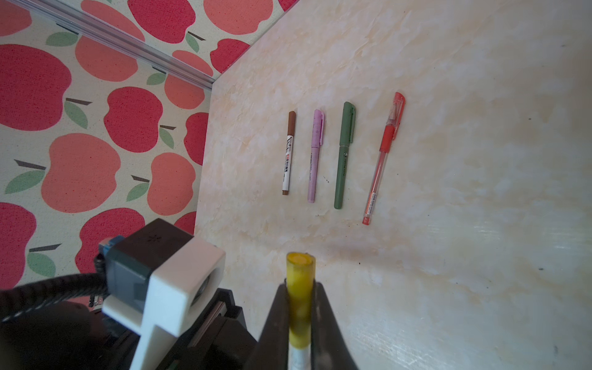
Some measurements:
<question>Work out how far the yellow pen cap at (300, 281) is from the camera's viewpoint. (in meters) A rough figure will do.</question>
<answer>Maybe 0.08 meters.</answer>
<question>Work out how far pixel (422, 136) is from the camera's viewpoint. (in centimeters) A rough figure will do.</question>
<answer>Approximately 22 centimeters.</answer>
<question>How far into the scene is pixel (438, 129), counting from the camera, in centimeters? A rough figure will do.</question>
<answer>Roughly 21 centimeters from the viewpoint.</answer>
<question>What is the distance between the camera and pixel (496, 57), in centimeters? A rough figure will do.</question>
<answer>I'd say 19 centimeters.</answer>
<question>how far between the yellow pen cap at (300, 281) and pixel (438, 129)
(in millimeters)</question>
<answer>Close to 214 millimeters.</answer>
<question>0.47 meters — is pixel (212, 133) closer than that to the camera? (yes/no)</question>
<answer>No.</answer>
